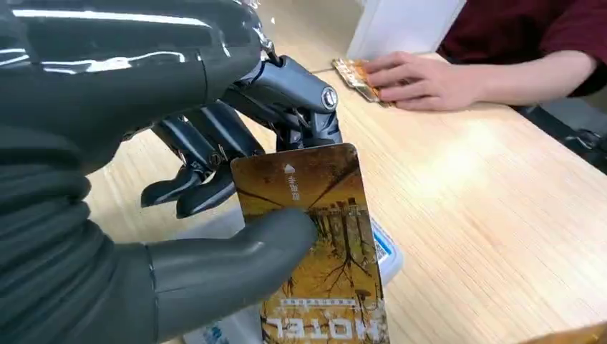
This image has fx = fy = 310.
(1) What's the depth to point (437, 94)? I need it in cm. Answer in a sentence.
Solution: The camera is separated from point (437, 94) by 32.7 cm.
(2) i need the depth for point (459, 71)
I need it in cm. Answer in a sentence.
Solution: The distance between the lens and point (459, 71) is 33.7 cm.
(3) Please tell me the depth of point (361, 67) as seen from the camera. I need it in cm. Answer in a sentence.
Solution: In camera coordinates, point (361, 67) has a depth of 35.8 cm.
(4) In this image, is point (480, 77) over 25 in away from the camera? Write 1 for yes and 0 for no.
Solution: 0
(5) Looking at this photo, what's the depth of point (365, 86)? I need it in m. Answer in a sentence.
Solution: The range from the camera to point (365, 86) is 0.339 m.
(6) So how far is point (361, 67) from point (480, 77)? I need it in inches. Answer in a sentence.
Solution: Between point (361, 67) and point (480, 77), the distance is 5.3 in.
